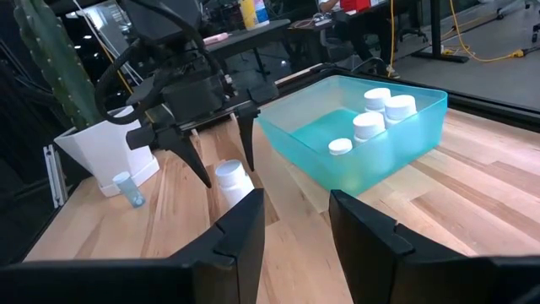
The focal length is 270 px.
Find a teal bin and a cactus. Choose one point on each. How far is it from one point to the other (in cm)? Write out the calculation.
Teal bin: pixel (306, 119), depth ~ 55.4 cm
Cactus: pixel (47, 41), depth ~ 45.1 cm
Offset across the image ~ 46.0 cm
Depth offset = 55.4 - 45.1 = 10.3 cm
Straight-line distance = sqrt(offset across the image**2 + depth offset**2) = sqrt(46.0**2 + 10.3**2) = 47.1 cm
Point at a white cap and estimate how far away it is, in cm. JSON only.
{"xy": [400, 106], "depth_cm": 33.8}
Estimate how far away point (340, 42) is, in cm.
269.2
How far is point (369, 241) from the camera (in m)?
0.071
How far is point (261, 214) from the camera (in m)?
0.088
